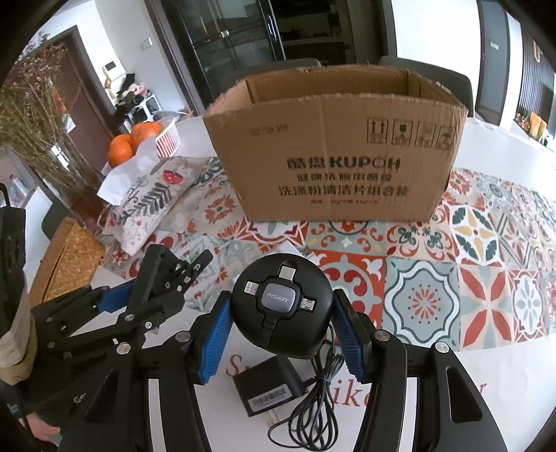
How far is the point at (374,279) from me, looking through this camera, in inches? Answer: 7.9
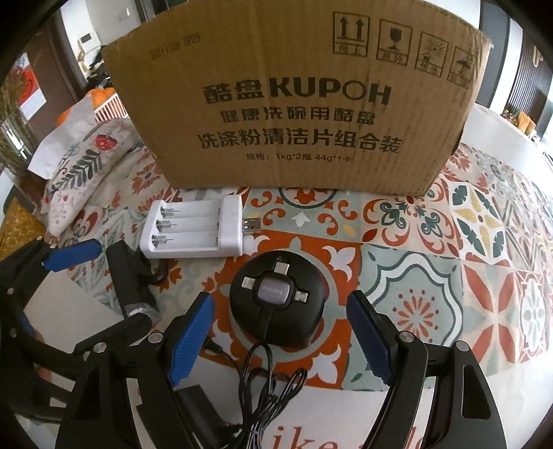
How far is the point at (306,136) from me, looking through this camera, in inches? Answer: 4.7
